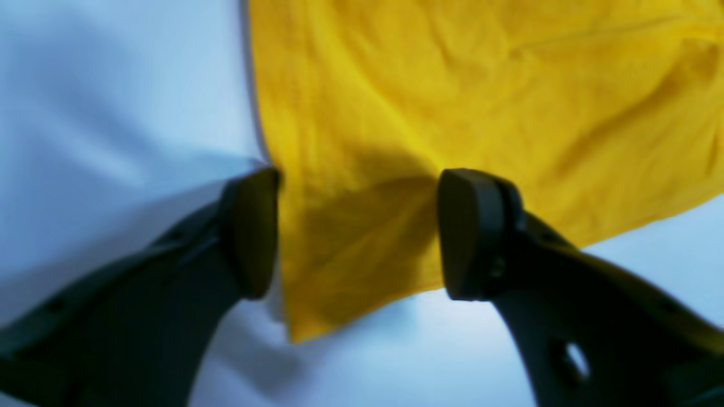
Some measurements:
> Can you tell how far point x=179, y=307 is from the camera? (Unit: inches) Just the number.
2.7
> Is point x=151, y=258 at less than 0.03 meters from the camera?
No.
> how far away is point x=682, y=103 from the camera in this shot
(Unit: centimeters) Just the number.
12.3
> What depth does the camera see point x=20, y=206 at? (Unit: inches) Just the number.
3.9
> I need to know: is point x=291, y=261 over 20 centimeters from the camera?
No.
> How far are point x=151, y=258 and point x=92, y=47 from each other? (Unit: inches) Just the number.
3.2
